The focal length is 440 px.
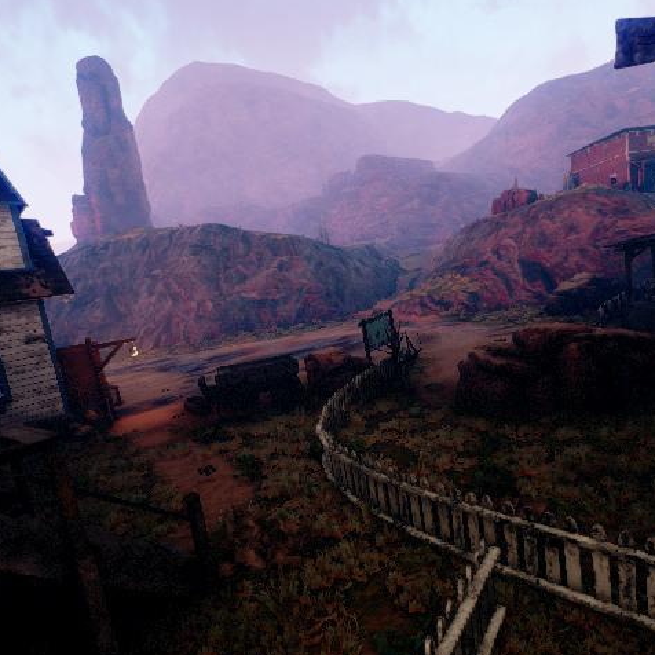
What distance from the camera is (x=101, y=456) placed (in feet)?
42.2

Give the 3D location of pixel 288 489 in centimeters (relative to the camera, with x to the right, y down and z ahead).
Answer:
(-76, 319, 859)

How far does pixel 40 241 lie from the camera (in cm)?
1592

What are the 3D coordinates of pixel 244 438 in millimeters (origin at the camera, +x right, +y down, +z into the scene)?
(-2355, 3183, 12574)

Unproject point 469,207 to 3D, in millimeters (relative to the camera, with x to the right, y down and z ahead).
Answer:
(23659, -19785, 72695)

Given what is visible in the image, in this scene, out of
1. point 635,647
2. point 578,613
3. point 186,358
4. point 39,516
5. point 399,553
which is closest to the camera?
point 635,647

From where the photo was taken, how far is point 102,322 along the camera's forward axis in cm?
4853

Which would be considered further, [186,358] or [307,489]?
[186,358]

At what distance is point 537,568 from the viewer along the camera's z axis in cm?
512

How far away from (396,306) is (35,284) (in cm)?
2751

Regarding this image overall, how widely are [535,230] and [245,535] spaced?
36382 millimetres

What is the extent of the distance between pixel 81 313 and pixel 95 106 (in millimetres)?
39111

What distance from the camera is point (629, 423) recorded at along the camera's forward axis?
9.13 metres

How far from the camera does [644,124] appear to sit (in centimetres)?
7205

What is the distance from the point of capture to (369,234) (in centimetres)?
7350

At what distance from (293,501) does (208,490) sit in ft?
7.61

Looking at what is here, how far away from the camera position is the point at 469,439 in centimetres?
976

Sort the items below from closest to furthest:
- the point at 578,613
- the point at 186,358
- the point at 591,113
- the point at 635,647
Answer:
the point at 635,647, the point at 578,613, the point at 186,358, the point at 591,113

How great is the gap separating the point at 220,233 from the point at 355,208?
3240cm

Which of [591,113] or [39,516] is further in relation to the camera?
[591,113]

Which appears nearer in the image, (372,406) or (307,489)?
(307,489)

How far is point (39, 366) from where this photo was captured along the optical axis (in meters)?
14.8

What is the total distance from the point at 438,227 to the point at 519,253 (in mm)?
36486
